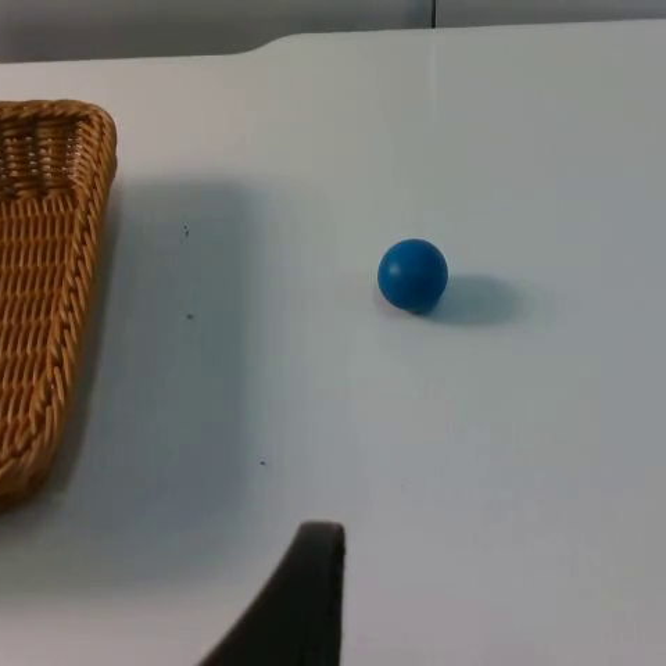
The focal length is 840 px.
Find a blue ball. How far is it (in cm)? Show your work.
Pixel: (412, 274)
Endpoints: (396, 307), (429, 241)
Size in pixels = √((429 − 396)² + (307 − 241)²) = 74 px
Actual size ≈ 4.5 cm
Distance from the camera = focal length × actual size / size in pixels = 840 × 4.5 / 74 = 51.1 cm
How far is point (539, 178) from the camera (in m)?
0.613
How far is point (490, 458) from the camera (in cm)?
45.9
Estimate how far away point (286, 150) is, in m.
0.639
